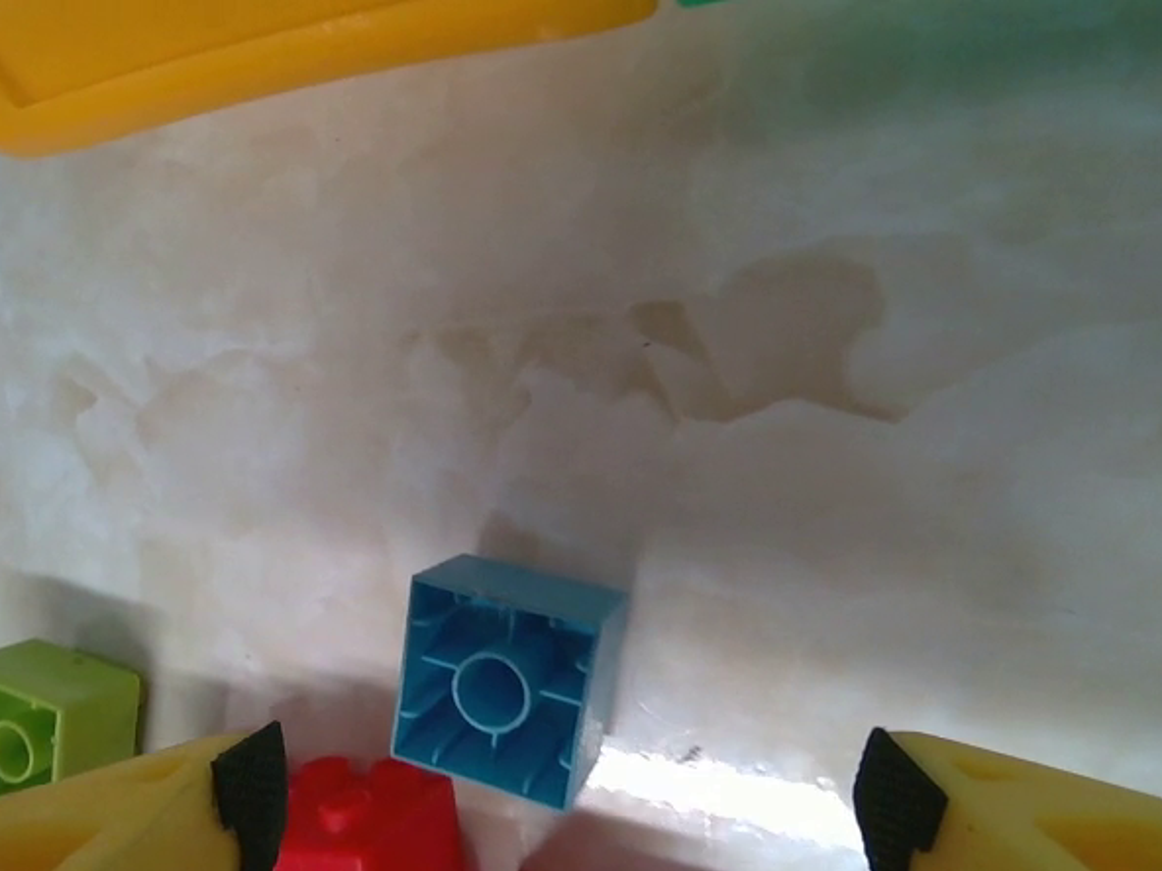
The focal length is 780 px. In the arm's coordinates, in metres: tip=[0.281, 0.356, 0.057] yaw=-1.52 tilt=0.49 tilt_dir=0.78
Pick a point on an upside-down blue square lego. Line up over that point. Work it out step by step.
Upside-down blue square lego: at (509, 679)
Spot straight below the gripper: (654, 655)
Error right in the image ~ -0.021 m
Error up in the image ~ -0.002 m
Image right, in the arm's axes = (cos(yaw), sin(yaw)) = (cos(-1.52), sin(-1.52)) = (0.051, -0.999)
Image up, in the arm's axes = (-sin(yaw), cos(yaw)) = (0.999, 0.051)
Move = error right * image right + error up * image up = -0.021 * (0.051, -0.999) + (-0.002) * (0.999, 0.051) = (-0.003, 0.021) m
New position = tip + move = (0.281, 0.356) + (-0.003, 0.021) = (0.278, 0.377) m
Distance to move = sqrt((-0.003)**2 + 0.021**2) = 0.021 m
Lined up before the move (within 0.02 m)? 0.021 >= 0.02, so no
